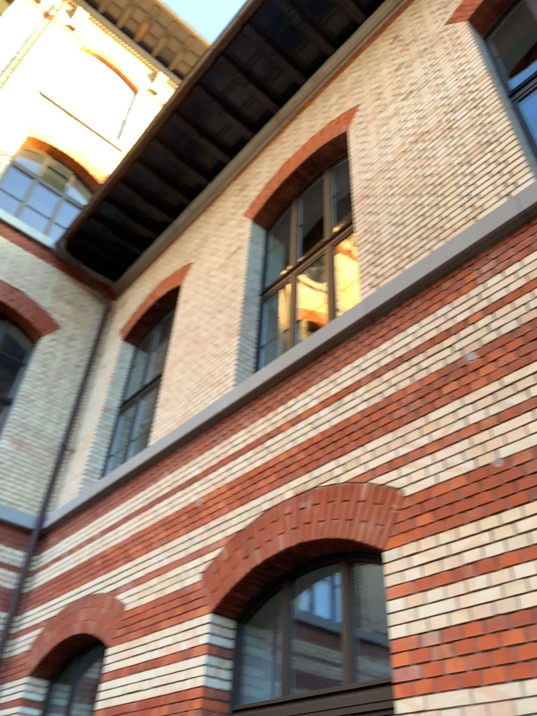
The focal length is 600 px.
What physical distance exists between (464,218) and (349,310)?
1120 mm

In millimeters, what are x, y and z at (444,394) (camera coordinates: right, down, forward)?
(1105, 271, 3723)

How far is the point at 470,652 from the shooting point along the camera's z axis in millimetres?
2832

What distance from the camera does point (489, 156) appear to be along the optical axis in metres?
4.45

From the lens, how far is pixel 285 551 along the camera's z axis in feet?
13.9

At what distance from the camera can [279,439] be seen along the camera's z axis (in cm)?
482

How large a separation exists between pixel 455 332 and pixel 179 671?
3.12 metres

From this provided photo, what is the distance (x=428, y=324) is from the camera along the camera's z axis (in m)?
4.14

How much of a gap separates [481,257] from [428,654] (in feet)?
8.12

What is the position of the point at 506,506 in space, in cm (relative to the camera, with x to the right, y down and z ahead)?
(122, 79, 305)

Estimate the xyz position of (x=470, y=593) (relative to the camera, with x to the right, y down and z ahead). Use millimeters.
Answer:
(1006, 1202, 2967)

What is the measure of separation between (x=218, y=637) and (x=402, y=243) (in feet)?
11.1

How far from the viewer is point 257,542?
14.5 ft

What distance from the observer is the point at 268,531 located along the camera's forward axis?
4.36 metres

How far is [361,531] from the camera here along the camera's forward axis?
3709 millimetres

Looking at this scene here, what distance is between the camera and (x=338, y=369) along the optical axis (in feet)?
15.4
